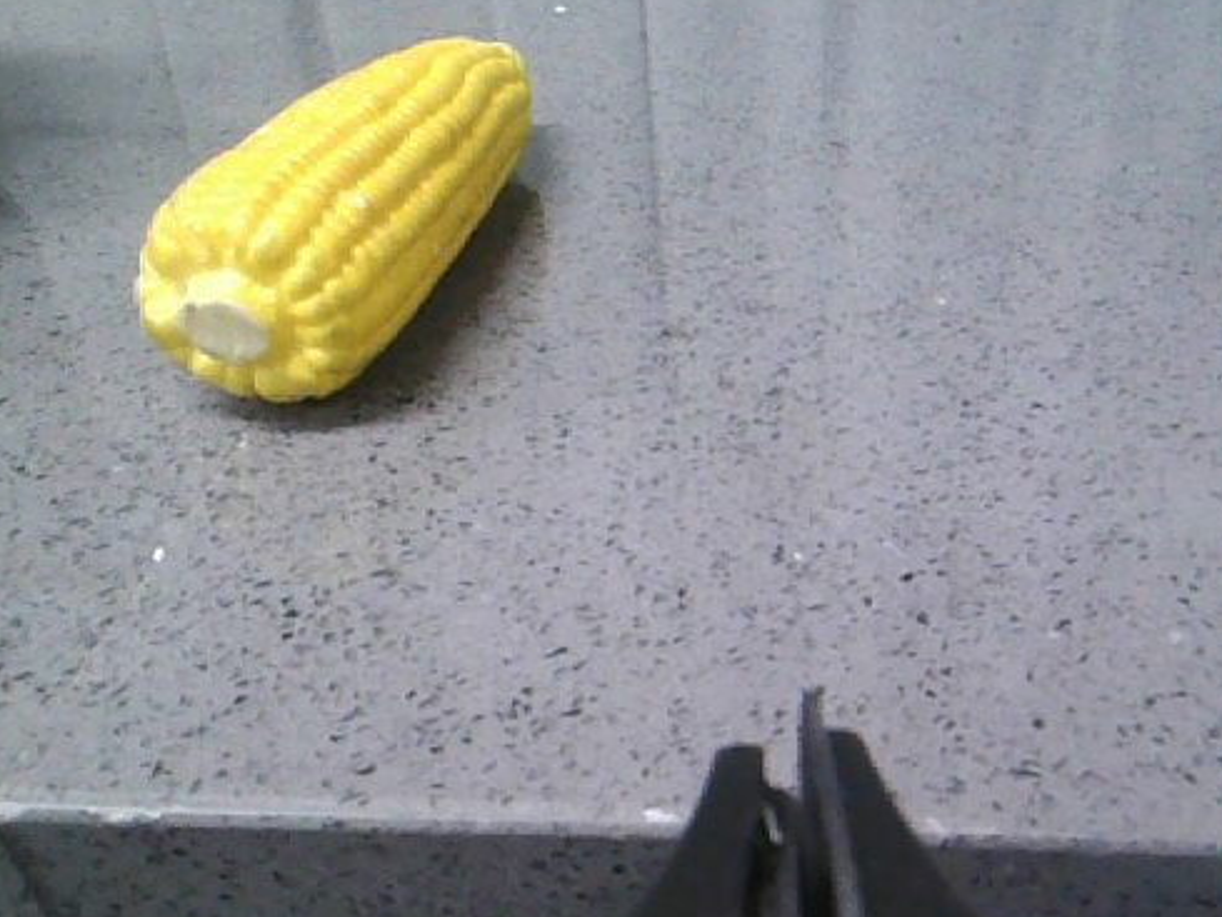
Do you know how wide the corn is? [centimeters] A rough figure will do. Leave out the unit.

5

From where this photo was taken, how far away is the corn? [centimeters] A rough figure will do. Leave out the unit.

24

